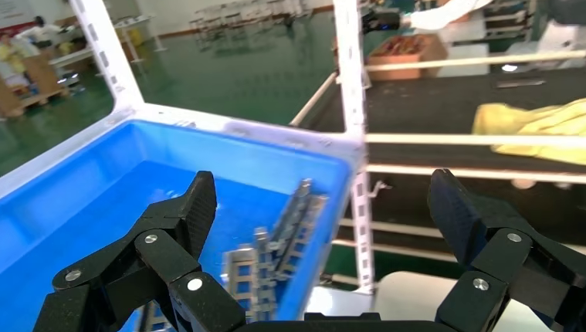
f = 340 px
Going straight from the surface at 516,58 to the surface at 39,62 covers 236.1 in.
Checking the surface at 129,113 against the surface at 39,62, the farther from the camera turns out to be the surface at 39,62.
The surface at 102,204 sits 18.1 in from the camera.
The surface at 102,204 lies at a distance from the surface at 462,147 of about 36.3 in.
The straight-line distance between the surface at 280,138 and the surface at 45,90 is 232.8 in.
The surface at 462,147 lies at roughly 38.4 in from the camera.
